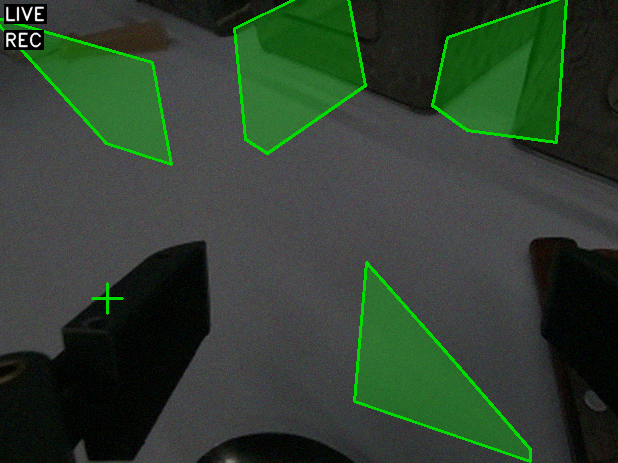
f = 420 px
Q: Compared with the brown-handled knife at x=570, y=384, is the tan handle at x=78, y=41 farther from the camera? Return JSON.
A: {"value": true}
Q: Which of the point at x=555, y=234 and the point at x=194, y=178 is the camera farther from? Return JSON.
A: {"value": "point at x=194, y=178"}
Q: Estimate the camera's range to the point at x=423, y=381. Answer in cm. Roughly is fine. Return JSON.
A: {"value_cm": 13}
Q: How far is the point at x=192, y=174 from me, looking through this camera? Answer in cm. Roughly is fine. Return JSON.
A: {"value_cm": 21}
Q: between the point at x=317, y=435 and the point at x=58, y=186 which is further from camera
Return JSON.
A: {"value": "point at x=58, y=186"}
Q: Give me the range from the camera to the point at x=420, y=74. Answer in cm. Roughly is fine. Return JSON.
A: {"value_cm": 21}
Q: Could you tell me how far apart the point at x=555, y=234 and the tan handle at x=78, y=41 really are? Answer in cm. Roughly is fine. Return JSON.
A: {"value_cm": 35}
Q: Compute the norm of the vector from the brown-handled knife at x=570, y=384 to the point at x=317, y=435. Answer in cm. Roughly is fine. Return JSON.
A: {"value_cm": 7}
